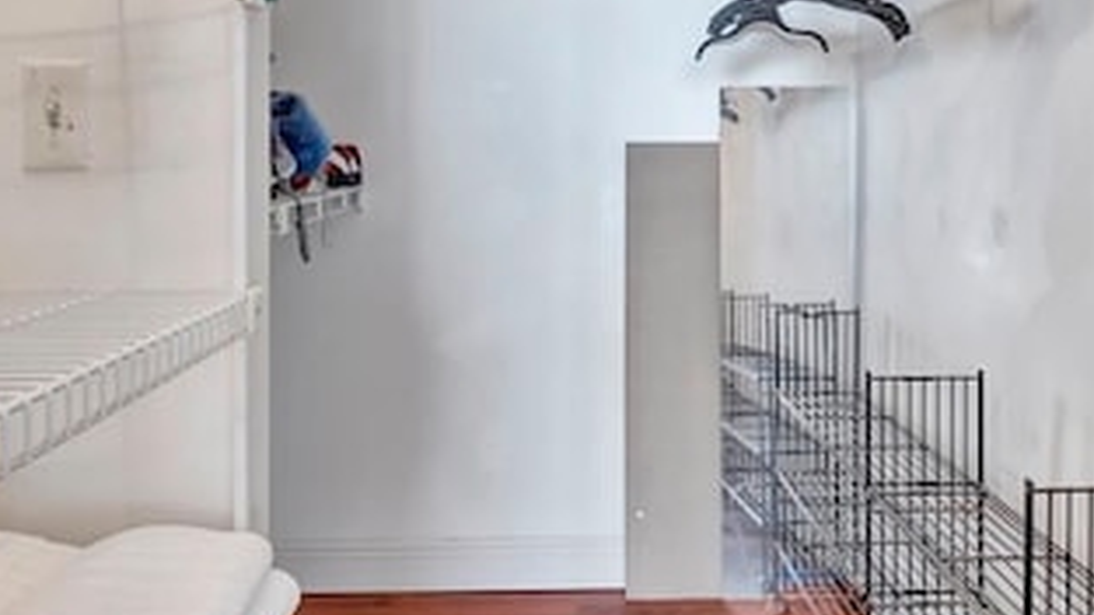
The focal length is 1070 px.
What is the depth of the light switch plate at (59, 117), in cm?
123.6
